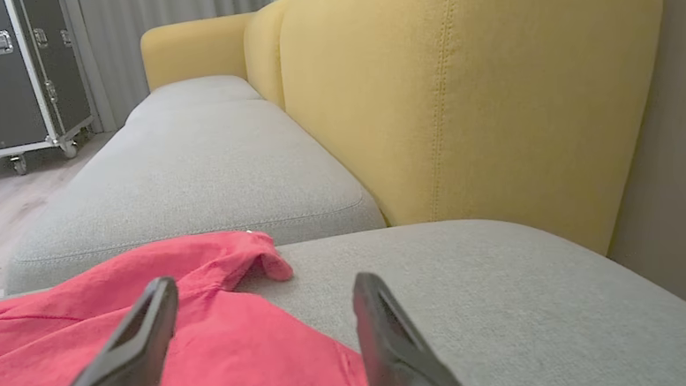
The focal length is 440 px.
sensor-to-point x=455, y=294 distance:
13.2 in
point x=416, y=38 z-depth:
23.0 in
d(point x=331, y=111, point x=634, y=225):
21.6 in
point x=662, y=342 z distance from camera:
11.5 in
depth of point x=190, y=359:
9.1 in
greater camera distance (point x=177, y=17, point x=634, y=225):
Point x=177, y=17
depth reading for point x=331, y=111:
37.3 in
